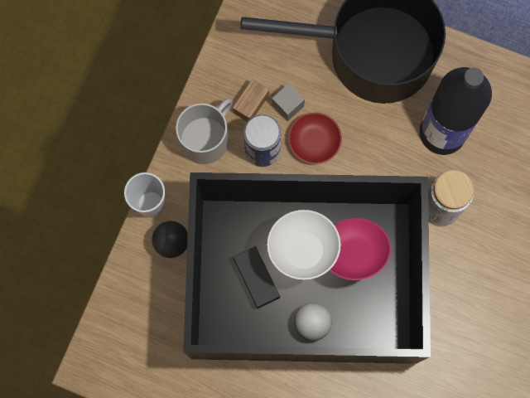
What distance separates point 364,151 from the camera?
1940mm

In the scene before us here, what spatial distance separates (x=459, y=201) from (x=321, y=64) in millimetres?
401

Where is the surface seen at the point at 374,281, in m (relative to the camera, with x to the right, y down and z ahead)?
(0.198, 0.149, 1.884)

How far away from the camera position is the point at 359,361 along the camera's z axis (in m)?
1.816

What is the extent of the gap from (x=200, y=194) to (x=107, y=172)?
1.095 meters

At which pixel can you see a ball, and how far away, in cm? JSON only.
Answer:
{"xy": [313, 322], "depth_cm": 180.3}

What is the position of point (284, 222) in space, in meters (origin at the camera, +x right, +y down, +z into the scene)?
(0.034, 0.041, 1.799)

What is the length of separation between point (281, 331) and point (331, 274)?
0.137 metres

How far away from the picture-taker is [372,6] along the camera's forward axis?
6.519 feet

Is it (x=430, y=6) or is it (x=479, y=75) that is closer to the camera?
(x=479, y=75)

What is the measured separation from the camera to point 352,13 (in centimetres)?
197.7

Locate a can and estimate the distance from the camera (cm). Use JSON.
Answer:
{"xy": [262, 140], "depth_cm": 182.0}

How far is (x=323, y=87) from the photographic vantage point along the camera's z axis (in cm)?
196.8

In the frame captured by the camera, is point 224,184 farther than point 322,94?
No

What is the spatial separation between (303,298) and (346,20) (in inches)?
21.01

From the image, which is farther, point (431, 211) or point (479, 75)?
point (431, 211)

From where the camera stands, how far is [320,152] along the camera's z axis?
76.24 inches

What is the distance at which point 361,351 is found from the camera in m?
1.692

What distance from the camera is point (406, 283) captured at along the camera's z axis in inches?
74.14
